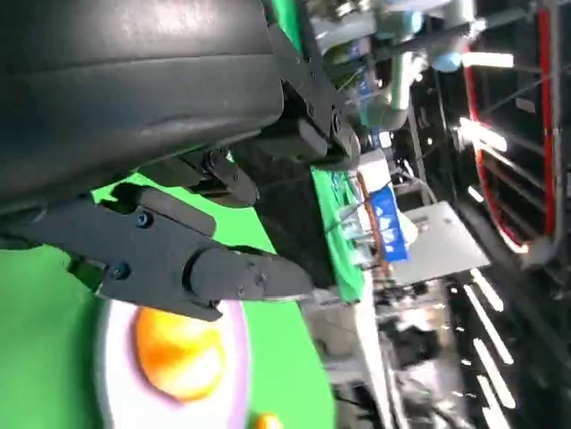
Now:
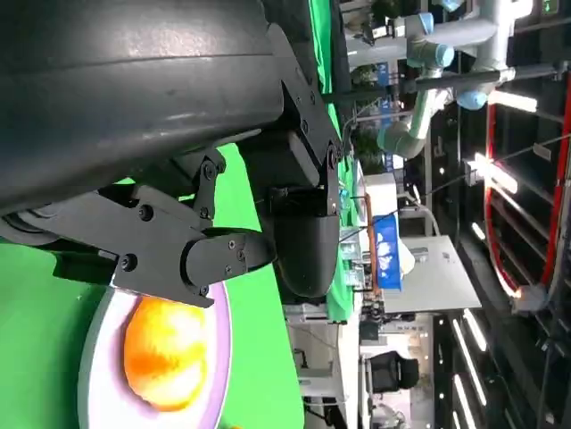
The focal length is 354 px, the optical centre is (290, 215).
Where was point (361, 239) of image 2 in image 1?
[361, 217]
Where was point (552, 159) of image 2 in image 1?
[537, 111]
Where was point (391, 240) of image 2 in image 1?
[390, 212]
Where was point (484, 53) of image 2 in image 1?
[451, 12]
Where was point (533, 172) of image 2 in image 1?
[519, 127]
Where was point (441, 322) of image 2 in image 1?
[454, 290]
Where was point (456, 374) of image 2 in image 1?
[476, 338]
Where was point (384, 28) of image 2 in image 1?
[347, 4]
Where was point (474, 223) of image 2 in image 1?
[469, 187]
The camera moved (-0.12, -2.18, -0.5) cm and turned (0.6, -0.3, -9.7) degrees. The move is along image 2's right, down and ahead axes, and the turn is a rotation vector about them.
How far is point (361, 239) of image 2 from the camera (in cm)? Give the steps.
Same point in image 1: (361, 217)
Lens distortion: small
Corrected for the turn = (361, 217) rotated by (-0.6, 0.3, 9.7) degrees = (361, 233)
Disparity in y = 233 − 239 = -6 px, too small to triangulate
Depth by eye ≈ 111.0 cm
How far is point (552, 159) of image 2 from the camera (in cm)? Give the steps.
Same point in image 1: (537, 111)
Lens distortion: small
Corrected for the turn = (537, 111) rotated by (-0.6, 0.3, 9.7) degrees = (553, 158)
Disparity in x = 553 − 552 = 1 px, too small to triangulate
Depth by eye ≈ 461.3 cm
